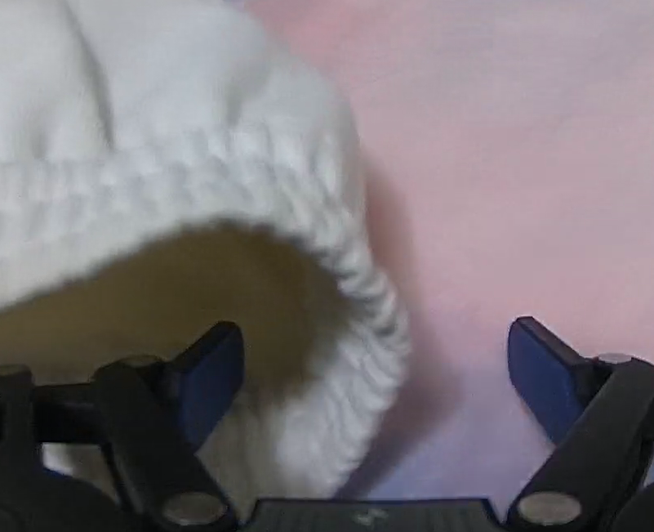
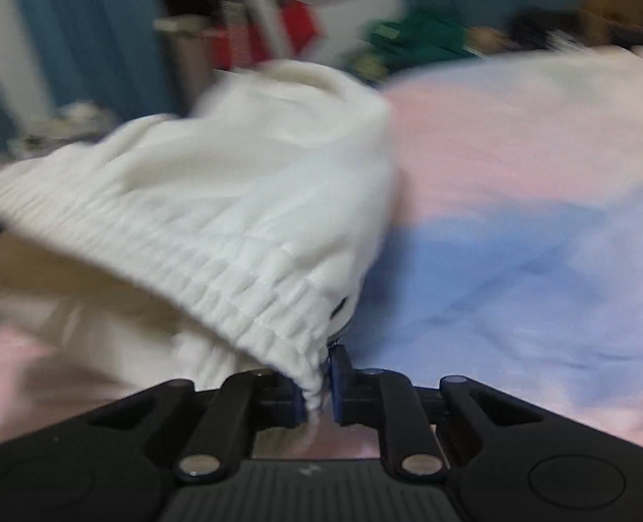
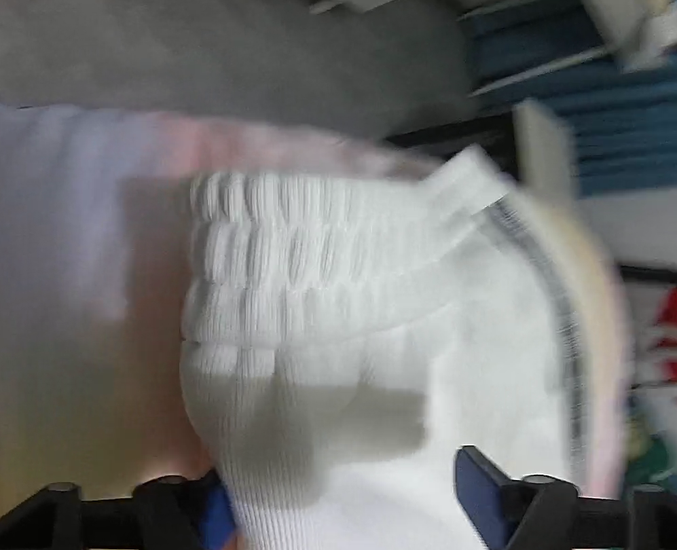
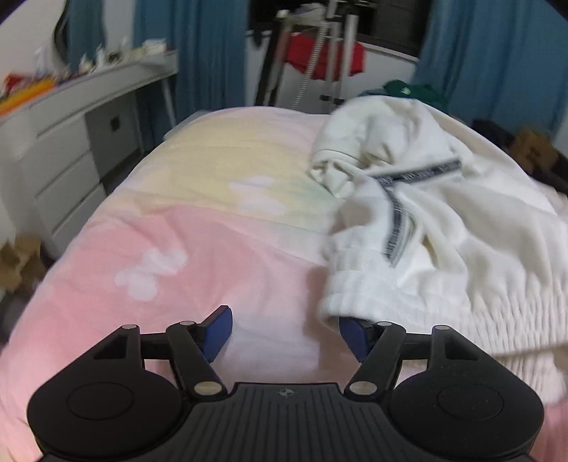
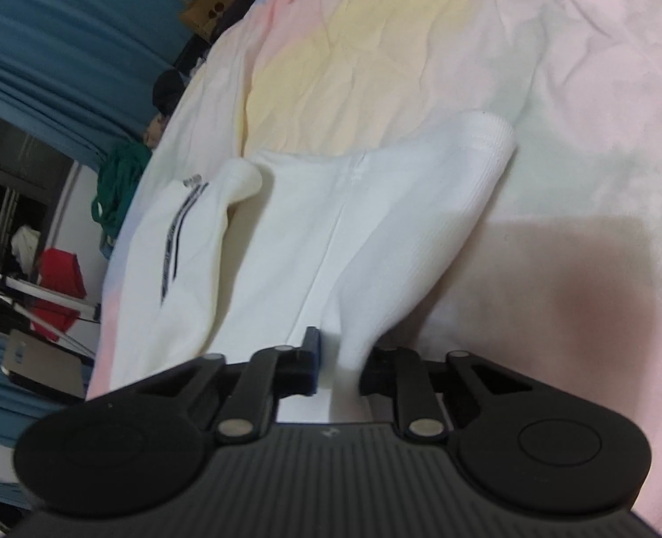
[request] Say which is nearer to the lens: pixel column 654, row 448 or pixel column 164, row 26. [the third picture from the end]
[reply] Looks like pixel column 164, row 26.
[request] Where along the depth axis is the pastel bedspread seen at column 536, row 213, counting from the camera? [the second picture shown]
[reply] I'd say 296 millimeters.
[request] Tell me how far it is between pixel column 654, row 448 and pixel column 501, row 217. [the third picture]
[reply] The distance is about 1536 millimeters.
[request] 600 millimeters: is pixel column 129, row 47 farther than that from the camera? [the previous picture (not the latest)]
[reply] yes
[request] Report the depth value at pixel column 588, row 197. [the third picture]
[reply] The camera is 1764 millimeters from pixel column 588, row 197.
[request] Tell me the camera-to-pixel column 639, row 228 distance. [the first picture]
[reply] Maybe 180 millimeters.
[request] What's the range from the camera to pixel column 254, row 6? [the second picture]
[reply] That's 1061 millimeters.
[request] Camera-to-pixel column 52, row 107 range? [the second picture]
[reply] 1707 millimeters, roughly.
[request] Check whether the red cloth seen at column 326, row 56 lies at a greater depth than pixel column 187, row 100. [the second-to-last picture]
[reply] no
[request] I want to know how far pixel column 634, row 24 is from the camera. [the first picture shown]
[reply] It's about 268 millimeters away.
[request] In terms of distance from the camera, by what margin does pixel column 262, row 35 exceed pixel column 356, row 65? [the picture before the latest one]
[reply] Something like 211 millimeters.
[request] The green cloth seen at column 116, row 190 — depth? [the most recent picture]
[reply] 1095 millimeters from the camera.
